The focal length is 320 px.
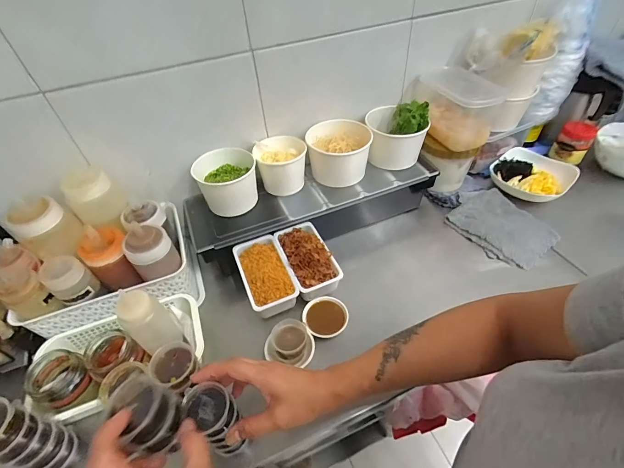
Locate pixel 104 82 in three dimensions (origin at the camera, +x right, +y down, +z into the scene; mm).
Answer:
(-299, -218, 463)

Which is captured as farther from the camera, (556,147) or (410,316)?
(556,147)

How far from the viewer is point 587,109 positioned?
30.78 inches

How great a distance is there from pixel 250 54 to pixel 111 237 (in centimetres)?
35.6

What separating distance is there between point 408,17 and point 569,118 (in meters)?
0.537

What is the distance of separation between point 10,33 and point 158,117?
183mm

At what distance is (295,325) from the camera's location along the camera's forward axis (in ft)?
1.570

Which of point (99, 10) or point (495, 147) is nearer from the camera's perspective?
point (99, 10)

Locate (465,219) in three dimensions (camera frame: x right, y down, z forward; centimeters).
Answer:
(31.8, -3.0, 66.2)

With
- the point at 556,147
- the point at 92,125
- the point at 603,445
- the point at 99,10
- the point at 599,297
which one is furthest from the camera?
the point at 556,147

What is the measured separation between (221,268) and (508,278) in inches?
20.80

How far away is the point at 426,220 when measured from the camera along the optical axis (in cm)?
69.8

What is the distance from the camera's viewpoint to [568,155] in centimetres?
76.8

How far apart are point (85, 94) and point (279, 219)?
34.1 centimetres

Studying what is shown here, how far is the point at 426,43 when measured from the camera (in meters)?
0.664

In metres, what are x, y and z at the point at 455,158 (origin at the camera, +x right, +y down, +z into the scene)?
(0.296, -0.154, 0.659)

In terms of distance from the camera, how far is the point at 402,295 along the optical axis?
0.601 m

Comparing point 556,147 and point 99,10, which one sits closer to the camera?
point 99,10

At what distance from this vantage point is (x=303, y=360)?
18.67 inches

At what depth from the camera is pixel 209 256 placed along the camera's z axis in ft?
1.957

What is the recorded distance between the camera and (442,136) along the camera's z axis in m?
0.643

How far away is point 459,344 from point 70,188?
563 mm

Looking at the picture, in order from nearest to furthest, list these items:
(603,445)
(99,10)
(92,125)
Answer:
(603,445) → (99,10) → (92,125)
